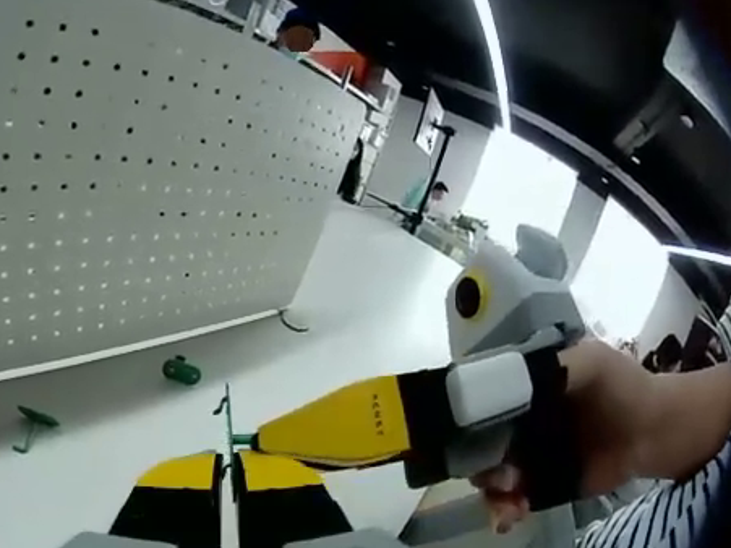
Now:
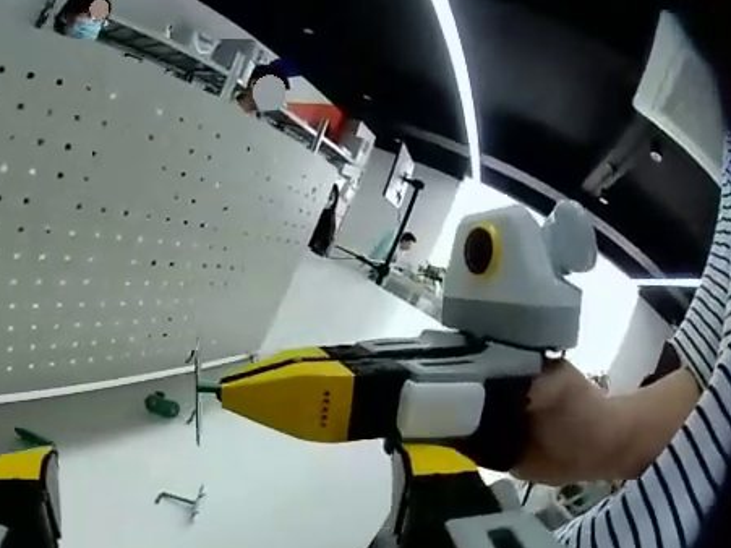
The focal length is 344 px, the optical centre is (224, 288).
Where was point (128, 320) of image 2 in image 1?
[160, 276]
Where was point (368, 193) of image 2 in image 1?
[398, 140]
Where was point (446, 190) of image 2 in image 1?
[477, 139]
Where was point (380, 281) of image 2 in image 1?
[413, 230]
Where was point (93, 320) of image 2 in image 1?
[121, 279]
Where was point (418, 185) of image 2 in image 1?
[449, 132]
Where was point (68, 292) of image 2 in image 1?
[90, 251]
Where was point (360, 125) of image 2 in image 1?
[385, 72]
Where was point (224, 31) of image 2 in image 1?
out of view
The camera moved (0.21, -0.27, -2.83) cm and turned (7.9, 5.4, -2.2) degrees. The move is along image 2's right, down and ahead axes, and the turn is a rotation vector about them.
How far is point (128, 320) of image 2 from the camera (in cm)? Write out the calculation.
In image 1: (160, 276)
Lens distortion: small
Corrected for the turn = (160, 276) rotated by (-7.9, -5.4, 2.2) degrees = (125, 321)
Disparity in x = 125 - 128 = -3 px, too small to triangulate
Depth ≈ 39.5 cm
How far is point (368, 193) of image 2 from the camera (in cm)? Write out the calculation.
In image 1: (398, 140)
Lens distortion: too large to triangulate
Depth ≈ 512.9 cm
